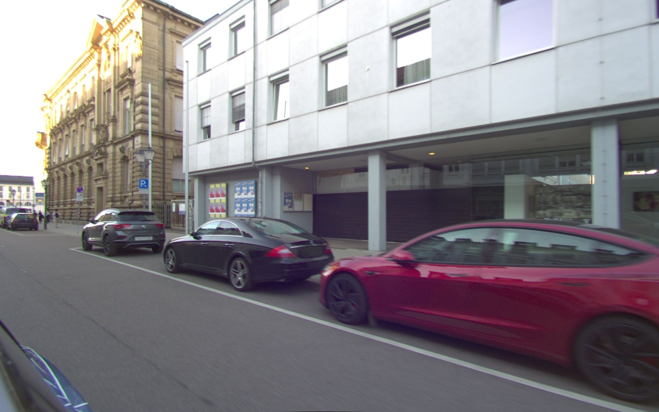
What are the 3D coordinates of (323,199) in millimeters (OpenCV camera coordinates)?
(-42, -235, 17355)

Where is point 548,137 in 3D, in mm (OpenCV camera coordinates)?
(6407, -1872, 9794)

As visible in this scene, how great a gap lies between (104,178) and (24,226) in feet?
22.2

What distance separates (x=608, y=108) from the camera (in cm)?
767

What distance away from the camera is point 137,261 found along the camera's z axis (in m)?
10.5

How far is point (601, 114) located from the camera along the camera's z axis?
7699 millimetres

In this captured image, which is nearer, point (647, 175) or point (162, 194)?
point (647, 175)

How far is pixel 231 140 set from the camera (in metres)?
17.4

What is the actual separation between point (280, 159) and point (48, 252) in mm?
9358

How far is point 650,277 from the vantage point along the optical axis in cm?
272

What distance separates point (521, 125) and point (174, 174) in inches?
1039

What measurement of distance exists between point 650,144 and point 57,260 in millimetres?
18122

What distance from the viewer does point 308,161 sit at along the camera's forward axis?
14.7 meters

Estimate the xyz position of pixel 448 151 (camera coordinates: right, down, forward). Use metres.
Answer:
(4.32, -1.80, 11.95)

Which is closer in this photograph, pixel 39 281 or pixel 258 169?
pixel 39 281

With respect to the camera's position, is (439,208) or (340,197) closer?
(439,208)

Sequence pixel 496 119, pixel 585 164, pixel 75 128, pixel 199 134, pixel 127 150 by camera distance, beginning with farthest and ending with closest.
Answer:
pixel 75 128, pixel 127 150, pixel 199 134, pixel 585 164, pixel 496 119

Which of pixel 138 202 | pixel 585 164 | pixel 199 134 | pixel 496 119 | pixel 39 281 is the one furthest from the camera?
pixel 138 202

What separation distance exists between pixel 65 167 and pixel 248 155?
3865 cm

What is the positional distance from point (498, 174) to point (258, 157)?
13.1 metres

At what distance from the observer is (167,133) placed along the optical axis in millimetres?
27568

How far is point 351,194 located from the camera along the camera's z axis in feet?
52.7

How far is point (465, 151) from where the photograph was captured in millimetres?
11917
